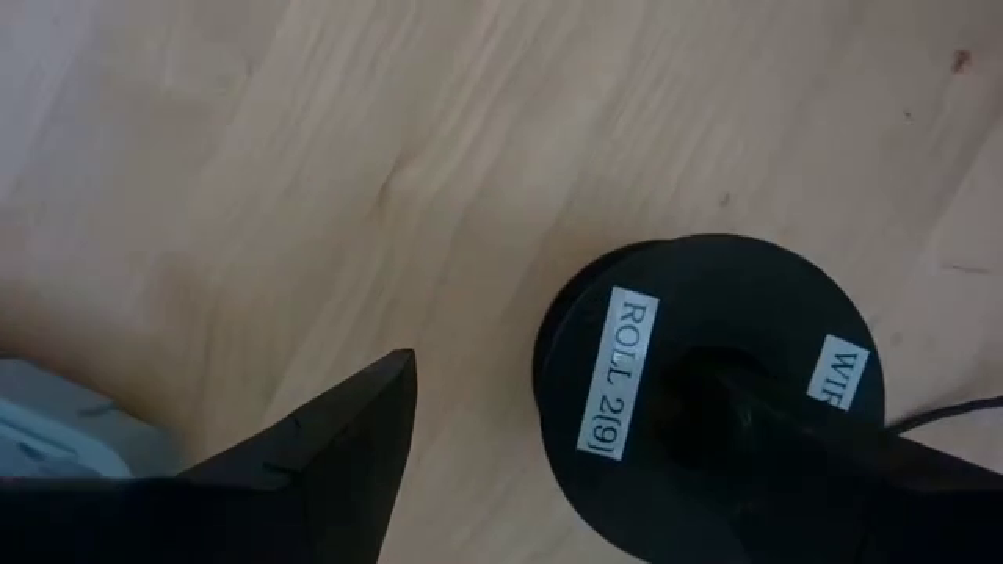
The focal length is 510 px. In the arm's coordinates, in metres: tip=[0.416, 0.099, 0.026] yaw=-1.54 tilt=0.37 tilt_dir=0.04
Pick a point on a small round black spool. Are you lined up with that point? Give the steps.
Small round black spool: pixel (749, 303)
Spot straight below the gripper: (552, 375)
Gap right in the image ≈ 0.037 m
Gap up in the image ≈ 0.015 m
Image right, in the arm's axes = (cos(yaw), sin(yaw)) = (cos(-1.54), sin(-1.54)) = (0.031, -1.000)
Image up, in the arm's axes = (-sin(yaw), cos(yaw)) = (1.000, 0.031)
Move = gap right × image right + gap up × image up = 0.037 × (0.031, -1.000) + 0.015 × (1.000, 0.031) = (0.016, -0.037) m
Goal = tip + move = (0.416, 0.099) + (0.016, -0.037) = (0.432, 0.062) m
Length of the move = √(0.016² + (-0.037)²) = 0.040 m
Lined up (within 0.02 m)? 0.040 ≥ 0.02, so no
